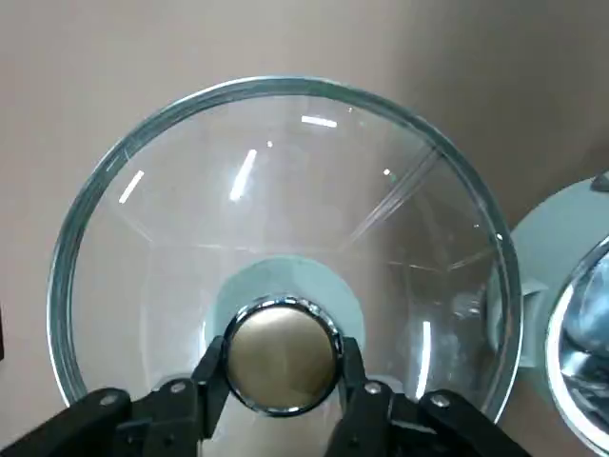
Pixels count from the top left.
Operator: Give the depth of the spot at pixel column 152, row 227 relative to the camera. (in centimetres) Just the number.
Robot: 22.3
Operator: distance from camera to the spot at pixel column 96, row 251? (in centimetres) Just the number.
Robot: 21.0
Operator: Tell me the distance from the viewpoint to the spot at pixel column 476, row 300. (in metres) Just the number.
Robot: 0.214
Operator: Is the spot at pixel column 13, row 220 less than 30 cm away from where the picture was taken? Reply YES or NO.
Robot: NO
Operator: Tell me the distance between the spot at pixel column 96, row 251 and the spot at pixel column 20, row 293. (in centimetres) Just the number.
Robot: 38.0
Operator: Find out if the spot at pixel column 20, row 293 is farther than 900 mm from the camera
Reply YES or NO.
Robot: NO
